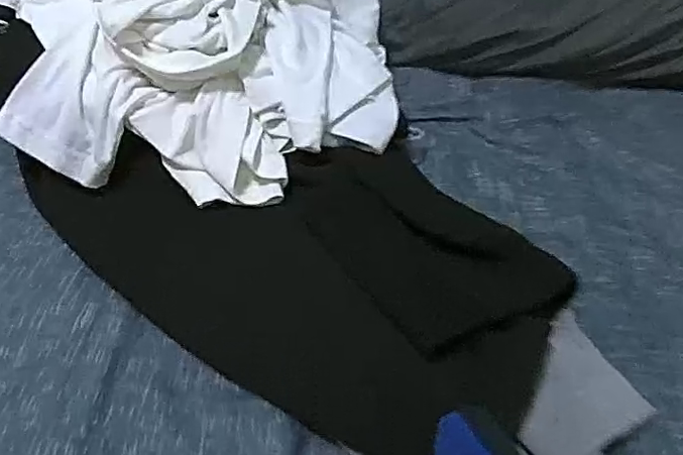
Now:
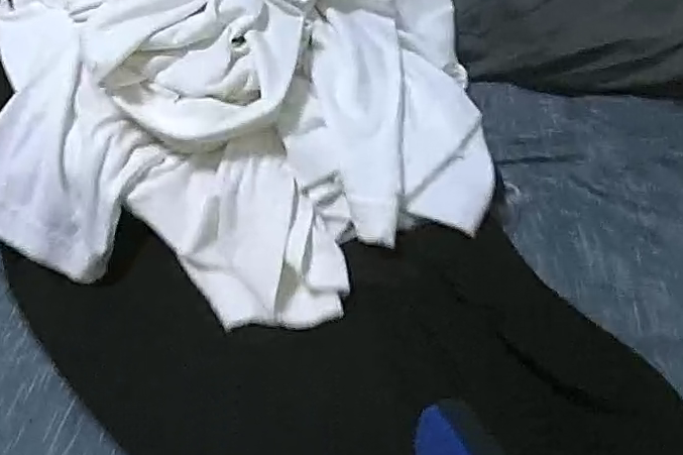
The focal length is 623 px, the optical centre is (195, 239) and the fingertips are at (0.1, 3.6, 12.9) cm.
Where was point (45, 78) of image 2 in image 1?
[70, 39]
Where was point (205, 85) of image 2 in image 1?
[188, 41]
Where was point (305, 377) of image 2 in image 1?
[255, 236]
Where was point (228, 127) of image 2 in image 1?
[203, 67]
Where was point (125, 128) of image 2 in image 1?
[129, 74]
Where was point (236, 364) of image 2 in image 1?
[205, 229]
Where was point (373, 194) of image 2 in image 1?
[304, 117]
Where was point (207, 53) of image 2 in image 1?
[190, 22]
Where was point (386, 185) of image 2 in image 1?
[314, 112]
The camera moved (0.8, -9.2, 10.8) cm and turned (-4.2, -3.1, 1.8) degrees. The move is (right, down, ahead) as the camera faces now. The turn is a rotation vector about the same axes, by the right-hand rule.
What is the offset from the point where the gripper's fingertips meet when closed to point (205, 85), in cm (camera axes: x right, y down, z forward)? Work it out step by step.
Match in image 1: (188, 41)
Lens distortion: small
With the camera's turn undone = (188, 41) rotated by (4.2, 3.1, -1.8) degrees = (215, -11)
Parallax in y = -11 − 85 = -96 px
Pixels from centre = -11 − 239 = -250 px
Depth = (focal length × move down − pixels from centre × move ahead) / parallax = (623 × (-9.2) − (-250) × 10.8) / (-96) = (-5731.6 − (-2700)) / (-96) = -3031.6 / (-96) = 31.6 cm
Right of the camera ≈ 0.5 cm
Down from the camera ≈ -8.0 cm
Offset = (right, down, depth) − fingertips = (0.5, -8.0, 31.6) − (0.1, 3.6, 12.9) = (0.4, -11.6, 18.7) cm
Between the fingers? no
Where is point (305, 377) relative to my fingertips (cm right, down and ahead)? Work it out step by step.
Match in image 1: (255, 236)
Lens distortion: small
With the camera's turn undone = (255, 236) rotated by (4.2, 3.1, -1.8) degrees = (289, 188)
Parallax in y = 188 − 377 = -189 px
Pixels from centre = 188 − 239 = -51 px
Depth = (focal length × move down − pixels from centre × move ahead) / parallax = (623 × (-9.2) − (-51) × 10.8) / (-189) = (-5731.6 − (-550.8)) / (-189) = -5180.8 / (-189) = 27.4 cm
Right of the camera ≈ 5.0 cm
Down from the camera ≈ 6.3 cm
Offset = (right, down, depth) − fingertips = (5.0, 6.3, 27.4) − (0.1, 3.6, 12.9) = (4.9, 2.7, 14.5) cm
Between the fingers? no
